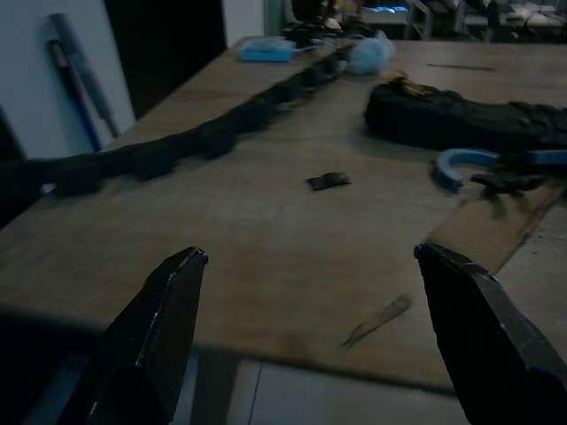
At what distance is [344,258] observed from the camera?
0.698ft

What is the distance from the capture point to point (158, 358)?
69 mm

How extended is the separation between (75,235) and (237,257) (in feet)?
0.35

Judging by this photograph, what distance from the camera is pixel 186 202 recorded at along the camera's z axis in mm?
263

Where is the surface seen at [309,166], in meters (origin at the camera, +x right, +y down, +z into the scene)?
(0.018, -0.038, 0.308)

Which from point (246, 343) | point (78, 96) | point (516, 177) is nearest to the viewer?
point (246, 343)

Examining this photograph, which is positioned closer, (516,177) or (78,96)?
(516,177)

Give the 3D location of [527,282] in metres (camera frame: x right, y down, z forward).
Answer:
(0.130, 0.039, 0.198)

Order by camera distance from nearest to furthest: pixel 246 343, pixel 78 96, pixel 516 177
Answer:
1. pixel 246 343
2. pixel 516 177
3. pixel 78 96

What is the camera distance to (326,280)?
7.86 inches

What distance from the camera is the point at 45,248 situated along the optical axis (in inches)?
8.73

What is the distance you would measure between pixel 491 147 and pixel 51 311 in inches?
13.44

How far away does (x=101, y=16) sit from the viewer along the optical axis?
0.85m

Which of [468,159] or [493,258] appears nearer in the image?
[493,258]

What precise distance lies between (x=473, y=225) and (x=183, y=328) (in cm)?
20.8

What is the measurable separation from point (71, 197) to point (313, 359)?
0.713 feet

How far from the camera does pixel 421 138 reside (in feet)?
1.11

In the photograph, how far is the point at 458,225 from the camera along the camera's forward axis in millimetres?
235

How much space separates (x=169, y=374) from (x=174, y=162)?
0.841 ft

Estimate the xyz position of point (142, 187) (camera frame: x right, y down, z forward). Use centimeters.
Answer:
(-11.1, -1.8, 28.0)

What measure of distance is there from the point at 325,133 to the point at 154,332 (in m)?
0.32

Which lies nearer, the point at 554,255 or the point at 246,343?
the point at 246,343

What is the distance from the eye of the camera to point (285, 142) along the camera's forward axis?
0.35 metres
